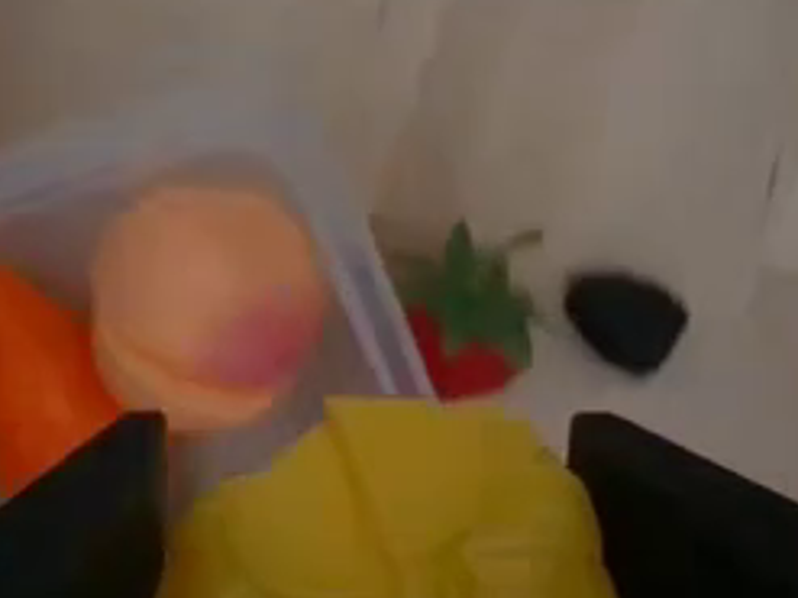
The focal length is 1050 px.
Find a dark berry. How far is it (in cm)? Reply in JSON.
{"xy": [628, 321], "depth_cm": 23.9}
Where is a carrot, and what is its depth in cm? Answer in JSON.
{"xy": [21, 379], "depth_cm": 22.0}
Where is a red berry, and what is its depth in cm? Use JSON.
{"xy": [463, 311], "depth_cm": 24.4}
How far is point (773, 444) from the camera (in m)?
0.254
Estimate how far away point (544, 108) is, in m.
0.248
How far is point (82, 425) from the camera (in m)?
0.221
